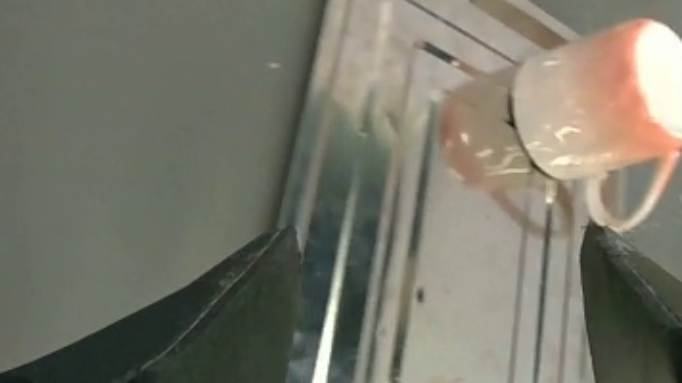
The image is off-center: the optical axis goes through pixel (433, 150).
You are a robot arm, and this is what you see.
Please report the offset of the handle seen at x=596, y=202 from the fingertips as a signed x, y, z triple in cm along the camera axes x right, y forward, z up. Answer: (10.9, 35.5, -1.5)
